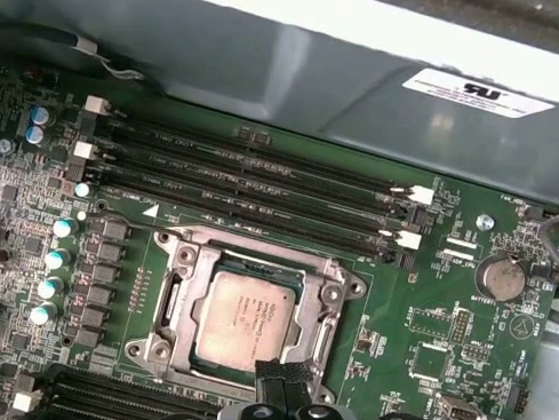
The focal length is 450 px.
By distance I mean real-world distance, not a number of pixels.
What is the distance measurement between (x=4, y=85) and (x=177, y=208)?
100mm

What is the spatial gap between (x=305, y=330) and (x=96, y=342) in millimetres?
97

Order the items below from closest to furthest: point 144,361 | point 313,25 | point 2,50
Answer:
point 313,25 < point 2,50 < point 144,361

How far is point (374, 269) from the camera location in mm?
221

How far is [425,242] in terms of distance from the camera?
22.2 cm

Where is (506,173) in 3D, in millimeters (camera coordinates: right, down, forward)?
(93, -15, 189)

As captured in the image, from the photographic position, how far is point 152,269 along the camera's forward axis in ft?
0.69

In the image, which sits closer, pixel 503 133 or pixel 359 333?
pixel 503 133

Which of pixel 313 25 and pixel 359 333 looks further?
pixel 359 333

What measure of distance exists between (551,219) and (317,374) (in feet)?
0.41

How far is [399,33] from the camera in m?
0.07

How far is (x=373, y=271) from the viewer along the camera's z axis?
22.1cm

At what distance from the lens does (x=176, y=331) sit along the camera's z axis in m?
0.21

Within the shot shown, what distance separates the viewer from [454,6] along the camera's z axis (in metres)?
0.07

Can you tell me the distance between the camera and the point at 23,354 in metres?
0.21

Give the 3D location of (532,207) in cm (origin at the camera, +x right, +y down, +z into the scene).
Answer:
(12.2, -0.1, 22.4)

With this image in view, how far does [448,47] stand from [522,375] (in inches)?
8.55
